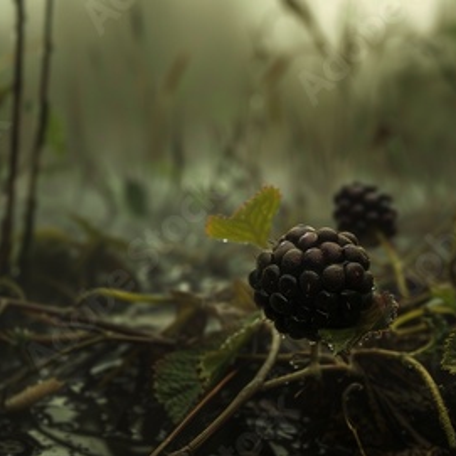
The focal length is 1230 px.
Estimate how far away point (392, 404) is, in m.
0.266
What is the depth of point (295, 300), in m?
0.232
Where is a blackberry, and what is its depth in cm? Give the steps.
Position in the image: (313, 281)
Edge pixels: (254, 293), (369, 270)
Apparent size = √((369 − 254)² + (293 − 270)²) = 117 px
Physical size ≈ 2.2 cm
Distance = focal length × physical size ÷ apparent size = 1230 × 2.2 ÷ 117 = 23.1 cm
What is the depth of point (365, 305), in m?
0.231
